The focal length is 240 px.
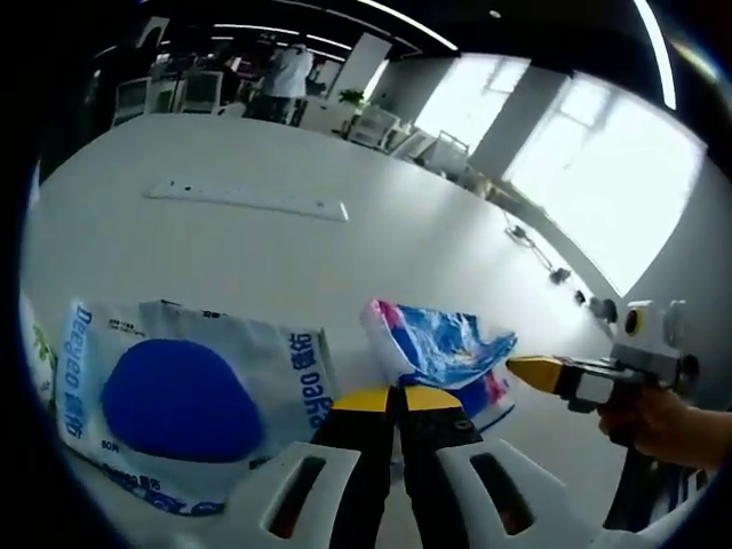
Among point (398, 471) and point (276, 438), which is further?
point (398, 471)

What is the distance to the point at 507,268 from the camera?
51.4 centimetres

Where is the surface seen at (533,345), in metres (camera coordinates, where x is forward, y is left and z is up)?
(0.322, -0.225, -0.100)

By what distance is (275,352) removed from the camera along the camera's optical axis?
0.143 m

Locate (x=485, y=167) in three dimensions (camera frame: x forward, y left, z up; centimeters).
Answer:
(239.7, -109.4, 130.7)

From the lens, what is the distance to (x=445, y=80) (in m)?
2.998

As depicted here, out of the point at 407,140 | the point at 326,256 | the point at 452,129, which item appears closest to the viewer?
the point at 326,256

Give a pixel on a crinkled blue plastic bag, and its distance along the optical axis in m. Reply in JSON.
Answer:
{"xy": [442, 343], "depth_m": 0.152}

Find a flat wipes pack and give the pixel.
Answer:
[190,396]

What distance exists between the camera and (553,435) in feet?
0.656

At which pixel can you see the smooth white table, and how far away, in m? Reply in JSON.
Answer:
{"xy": [343, 262], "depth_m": 0.262}

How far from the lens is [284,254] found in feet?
0.747

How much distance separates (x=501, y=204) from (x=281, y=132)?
192.2cm

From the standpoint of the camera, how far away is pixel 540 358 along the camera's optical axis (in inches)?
6.59

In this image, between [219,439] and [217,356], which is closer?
[219,439]

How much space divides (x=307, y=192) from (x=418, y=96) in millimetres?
4583

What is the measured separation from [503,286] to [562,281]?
577mm

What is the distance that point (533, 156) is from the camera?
6.335 feet

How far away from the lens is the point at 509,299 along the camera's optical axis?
0.400 meters

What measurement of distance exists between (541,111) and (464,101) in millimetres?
1410
